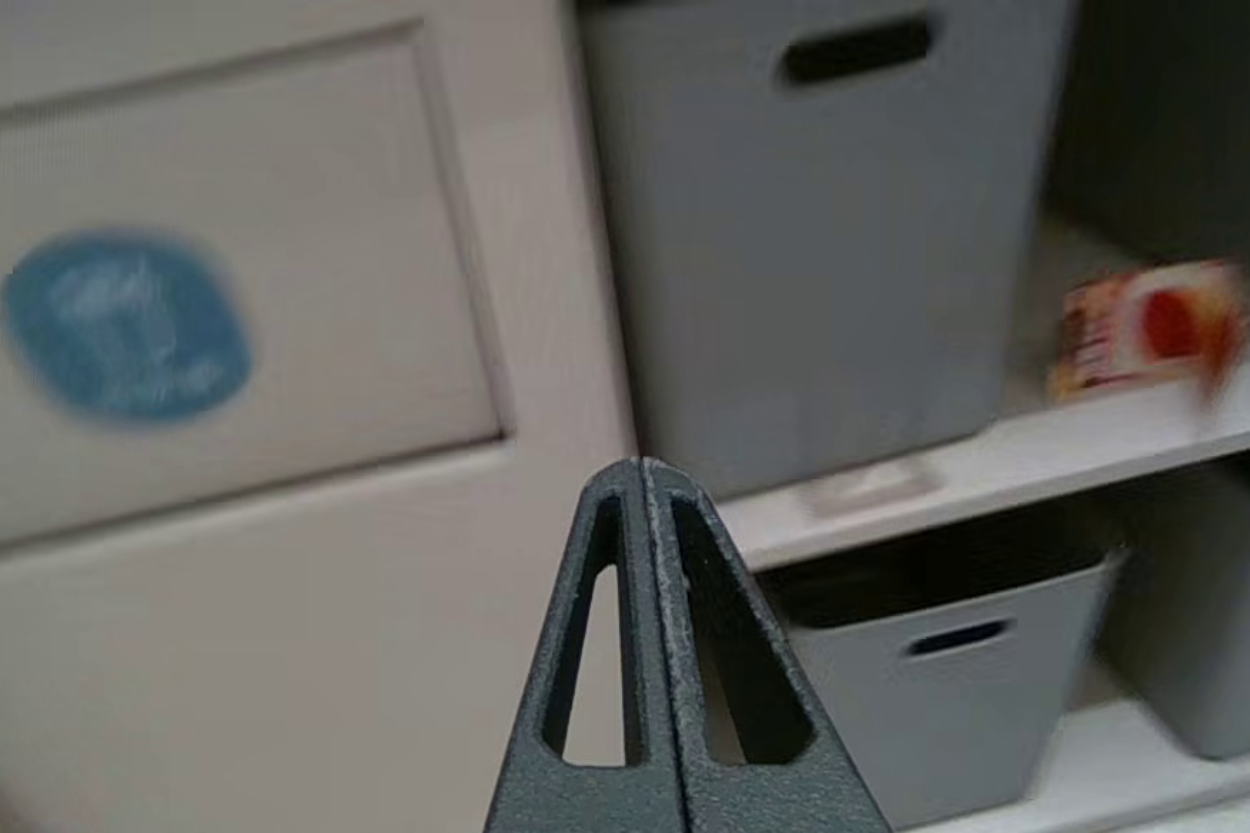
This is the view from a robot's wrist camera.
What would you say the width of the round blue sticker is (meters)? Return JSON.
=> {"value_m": 0.093}
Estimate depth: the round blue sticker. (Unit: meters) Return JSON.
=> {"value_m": 0.408}
